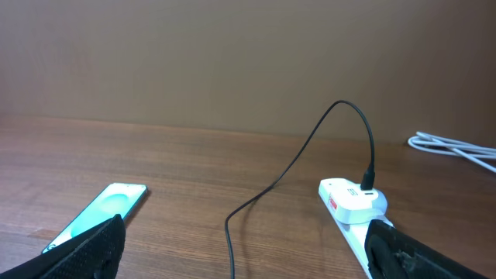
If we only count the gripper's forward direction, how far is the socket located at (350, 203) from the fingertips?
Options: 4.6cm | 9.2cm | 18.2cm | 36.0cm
18.2cm
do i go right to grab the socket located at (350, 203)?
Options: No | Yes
Yes
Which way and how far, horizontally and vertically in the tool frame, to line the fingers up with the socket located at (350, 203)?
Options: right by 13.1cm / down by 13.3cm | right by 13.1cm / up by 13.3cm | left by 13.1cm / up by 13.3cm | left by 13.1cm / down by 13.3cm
right by 13.1cm / down by 13.3cm
